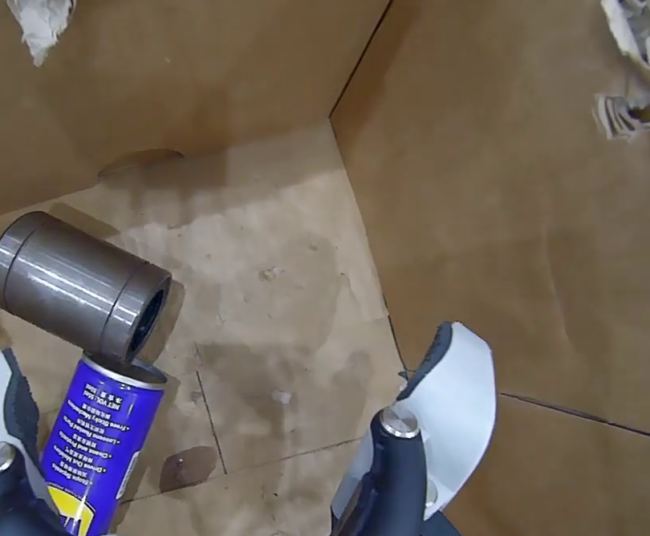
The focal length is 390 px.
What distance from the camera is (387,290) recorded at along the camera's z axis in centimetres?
21.6

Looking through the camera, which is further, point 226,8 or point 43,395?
point 43,395

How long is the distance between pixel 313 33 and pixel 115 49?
68mm

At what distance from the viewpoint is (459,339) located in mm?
96

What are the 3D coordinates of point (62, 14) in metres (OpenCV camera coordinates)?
(-0.058, -0.057, 0.080)

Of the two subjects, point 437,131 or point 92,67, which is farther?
point 437,131

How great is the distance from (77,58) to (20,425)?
106 millimetres

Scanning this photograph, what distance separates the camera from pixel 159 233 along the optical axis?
7.91 inches

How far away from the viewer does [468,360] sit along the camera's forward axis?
9.2cm

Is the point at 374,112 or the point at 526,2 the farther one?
the point at 374,112

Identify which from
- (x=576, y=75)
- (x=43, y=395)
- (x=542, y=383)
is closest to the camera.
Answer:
(x=576, y=75)

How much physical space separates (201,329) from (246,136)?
10.6 cm

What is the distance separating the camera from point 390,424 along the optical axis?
0.263ft

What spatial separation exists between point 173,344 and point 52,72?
13.5cm

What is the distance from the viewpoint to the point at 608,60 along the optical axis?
0.298 ft

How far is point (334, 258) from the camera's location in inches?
8.65

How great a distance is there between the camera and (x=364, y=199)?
0.215 m

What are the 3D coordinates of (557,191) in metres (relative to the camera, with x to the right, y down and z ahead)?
(0.056, -0.018, 0.111)

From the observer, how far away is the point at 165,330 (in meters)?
0.195

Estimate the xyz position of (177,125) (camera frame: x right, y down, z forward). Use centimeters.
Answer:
(-6.7, -6.3, 17.0)

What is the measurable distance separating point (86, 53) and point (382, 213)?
0.451ft

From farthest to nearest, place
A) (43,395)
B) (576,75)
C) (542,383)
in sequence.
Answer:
(43,395) > (542,383) > (576,75)

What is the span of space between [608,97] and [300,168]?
148 mm
